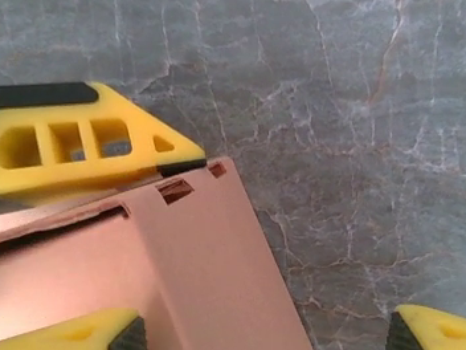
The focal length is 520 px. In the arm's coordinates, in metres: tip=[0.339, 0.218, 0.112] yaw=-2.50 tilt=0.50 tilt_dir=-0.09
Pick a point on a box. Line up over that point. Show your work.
Box: at (174, 249)
Going straight down, the gripper lands at: (365, 204)
Error right in the picture: about -0.028 m
Error up in the picture: about 0.006 m (measured parallel to the ground, though from here the point appears below the landing spot)
Picture right, in the arm's axes = (cos(yaw), sin(yaw)) = (cos(-2.50), sin(-2.50)) = (-0.801, -0.598)
Picture up, in the arm's axes = (-sin(yaw), cos(yaw)) = (0.598, -0.801)
Move = error right * picture right + error up * picture up = -0.028 * (-0.801, -0.598) + 0.006 * (0.598, -0.801) = (0.026, 0.012) m
New position = tip + move = (0.339, 0.218) + (0.026, 0.012) = (0.365, 0.230) m
Distance to move = sqrt(0.026^2 + 0.012^2) = 0.029 m
Lined up already (within 0.02 m)? 0.029 >= 0.02, so no
